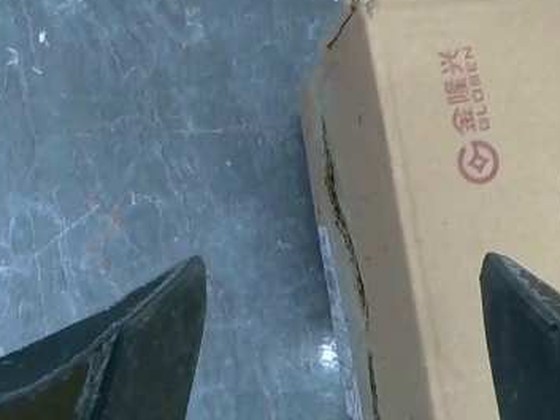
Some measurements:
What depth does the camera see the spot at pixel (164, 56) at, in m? approximately 0.44 metres
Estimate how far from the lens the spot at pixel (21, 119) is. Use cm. approximately 45 centimetres
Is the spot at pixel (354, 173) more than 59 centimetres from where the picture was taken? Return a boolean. false
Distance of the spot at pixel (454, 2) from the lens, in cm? approximately 22 centimetres
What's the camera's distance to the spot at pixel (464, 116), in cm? approximately 21 centimetres
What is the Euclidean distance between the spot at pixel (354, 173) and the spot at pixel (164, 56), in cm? approximately 24 centimetres
